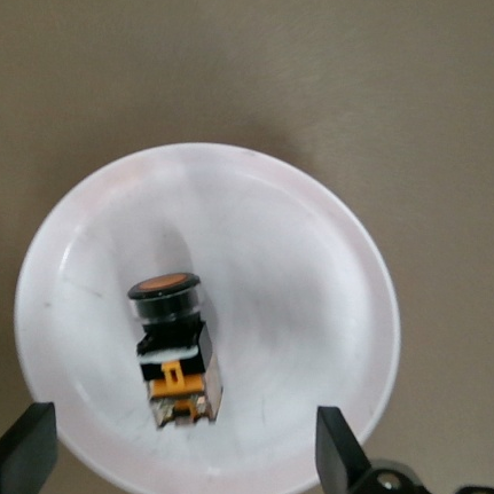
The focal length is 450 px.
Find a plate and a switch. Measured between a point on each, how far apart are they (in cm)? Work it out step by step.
Plate: at (308, 276), depth ≈ 21.5 cm
Switch: at (177, 347), depth ≈ 19.3 cm
Gap across the image ≈ 6.8 cm
Depth gap = 21.5 − 19.3 = 2.2 cm
Straight-line distance = √(gap across the image² + depth gap²) = √(6.8² + 2.2²) = 7.1 cm
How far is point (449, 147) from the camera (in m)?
0.201
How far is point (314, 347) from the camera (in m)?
0.222
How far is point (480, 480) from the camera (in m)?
0.232
